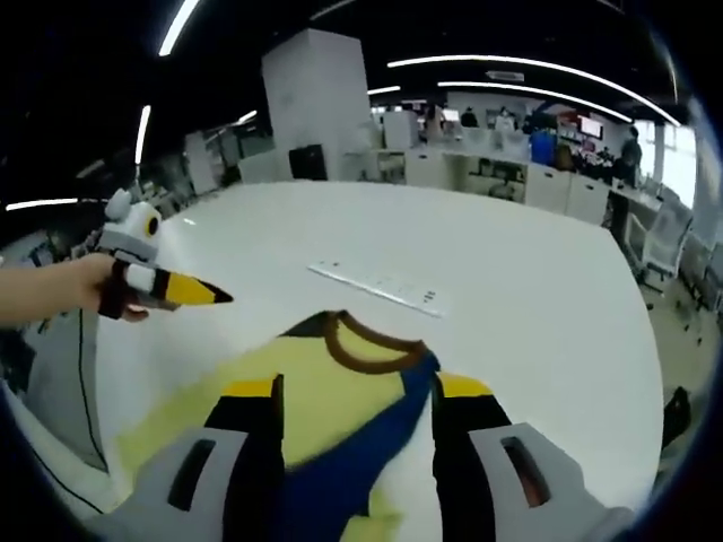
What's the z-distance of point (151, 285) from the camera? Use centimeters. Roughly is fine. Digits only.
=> 17
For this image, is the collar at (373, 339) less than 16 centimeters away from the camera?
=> no
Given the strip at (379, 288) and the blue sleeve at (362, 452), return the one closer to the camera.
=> blue sleeve
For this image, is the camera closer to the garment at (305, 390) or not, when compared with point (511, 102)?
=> yes
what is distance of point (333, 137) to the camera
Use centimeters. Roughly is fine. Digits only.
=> 256
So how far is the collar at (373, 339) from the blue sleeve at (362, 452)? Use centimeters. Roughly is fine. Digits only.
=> 16
